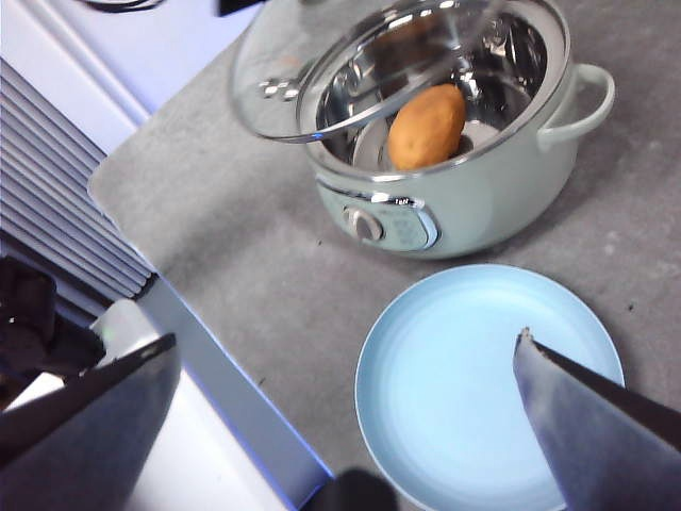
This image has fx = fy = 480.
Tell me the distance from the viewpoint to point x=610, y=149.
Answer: 46.0 cm.
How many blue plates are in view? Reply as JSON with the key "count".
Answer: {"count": 1}
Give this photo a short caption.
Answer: Open cooker beside an empty plate
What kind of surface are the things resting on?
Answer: They are on a grey, slightly mottled tabletop.
